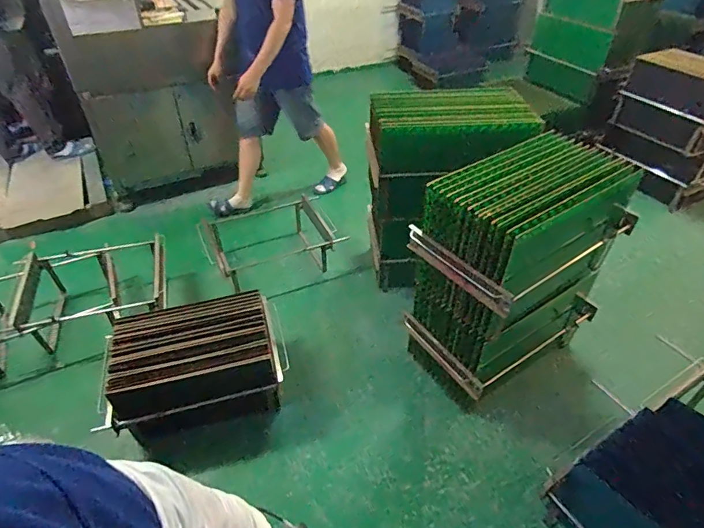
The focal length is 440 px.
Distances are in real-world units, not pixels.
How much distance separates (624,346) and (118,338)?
2.02 metres

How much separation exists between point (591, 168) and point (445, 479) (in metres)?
1.10

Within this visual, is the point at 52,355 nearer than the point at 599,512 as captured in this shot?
No

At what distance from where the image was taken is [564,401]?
6.196 ft

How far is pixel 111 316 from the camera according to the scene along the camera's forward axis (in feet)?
6.03

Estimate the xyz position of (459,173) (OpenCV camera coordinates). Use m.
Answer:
(0.326, -0.277, 1.349)

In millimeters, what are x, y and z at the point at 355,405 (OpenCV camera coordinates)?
(14, 540, 1687)

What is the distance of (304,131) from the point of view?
2635 millimetres

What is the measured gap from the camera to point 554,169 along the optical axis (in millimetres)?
1363

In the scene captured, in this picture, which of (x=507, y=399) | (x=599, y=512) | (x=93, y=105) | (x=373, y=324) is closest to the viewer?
(x=599, y=512)

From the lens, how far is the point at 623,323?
1914 millimetres

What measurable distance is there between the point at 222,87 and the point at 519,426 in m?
2.14

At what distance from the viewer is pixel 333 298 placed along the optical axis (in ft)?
6.95

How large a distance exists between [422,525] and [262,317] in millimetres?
844

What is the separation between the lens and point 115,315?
181.4cm

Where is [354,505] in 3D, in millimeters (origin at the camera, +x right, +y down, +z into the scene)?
(6, 771, 1409)

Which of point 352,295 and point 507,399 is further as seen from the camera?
point 352,295

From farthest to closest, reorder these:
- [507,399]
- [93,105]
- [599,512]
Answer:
[93,105]
[507,399]
[599,512]

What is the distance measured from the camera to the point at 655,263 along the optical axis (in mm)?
2209

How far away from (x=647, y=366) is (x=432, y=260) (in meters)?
1.16

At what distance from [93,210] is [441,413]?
7.199 ft

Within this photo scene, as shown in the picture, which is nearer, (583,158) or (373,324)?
(583,158)

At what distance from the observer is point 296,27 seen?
6.546 ft
